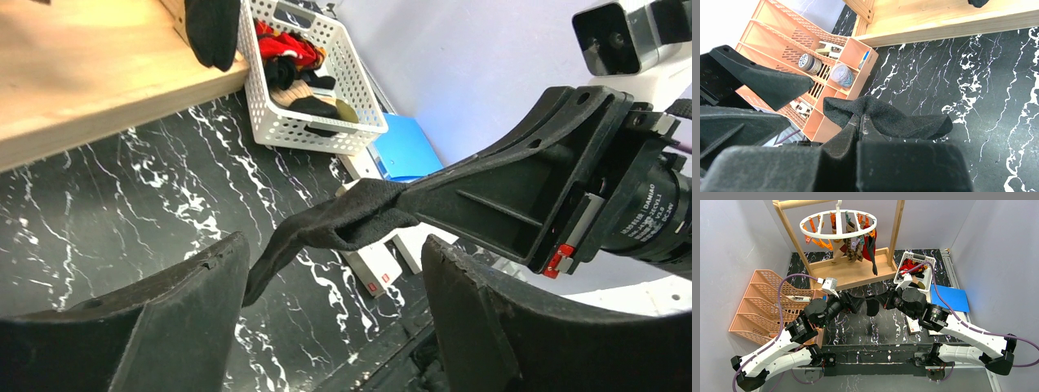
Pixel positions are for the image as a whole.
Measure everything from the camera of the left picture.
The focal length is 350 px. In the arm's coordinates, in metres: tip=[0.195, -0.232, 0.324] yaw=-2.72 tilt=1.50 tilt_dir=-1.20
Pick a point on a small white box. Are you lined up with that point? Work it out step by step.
Small white box: pixel (379, 266)
Where the gripper would land, going straight down: (176, 359)
Offset right in the image ≈ 0.246 m
Offset up in the image ≈ 0.150 m
Image right, in the arm's axes = (cos(yaw), sin(yaw)) = (cos(-2.72), sin(-2.72)) = (-0.912, -0.409)
Image up, in the arm's axes = (-sin(yaw), cos(yaw)) = (0.409, -0.912)
Move = offset right × image right + offset up × image up = 0.246 × (-0.912, -0.409) + 0.150 × (0.409, -0.912) = (-0.163, -0.237) m
Target = tip + move = (0.195, -0.232) + (-0.163, -0.237) = (0.032, -0.469) m
Distance to move = √((-0.163)² + (-0.237)²) = 0.288 m
Lined up (within 0.02 m)? 0.288 ≥ 0.02, so no
